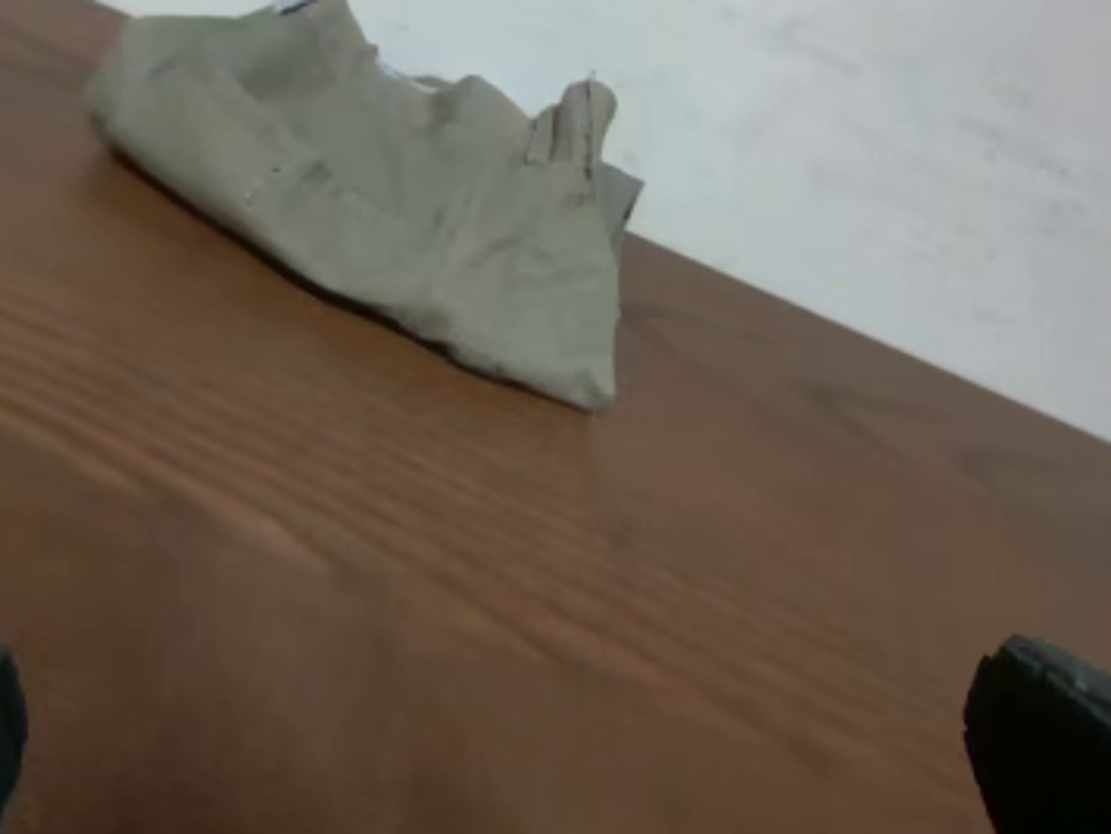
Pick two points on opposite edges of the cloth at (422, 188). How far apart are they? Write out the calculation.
True size ≈ 25.3 cm
Endpoints: (93, 77), (617, 254)
Size in the image = sqrt((617 - 93)^2 + (254 - 77)^2) = 553 px
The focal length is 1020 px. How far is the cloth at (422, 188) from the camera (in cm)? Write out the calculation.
Distance = focal length * true size / size in the image = 1020 * 25.3 / 553 = 46.7 cm
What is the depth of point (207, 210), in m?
0.446
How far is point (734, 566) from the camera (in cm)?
40.5
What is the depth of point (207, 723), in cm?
26.8
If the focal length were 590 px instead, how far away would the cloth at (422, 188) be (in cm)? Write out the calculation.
Distance = focal length * true size / size in the image = 590 * 25.3 / 553 = 27.0 cm
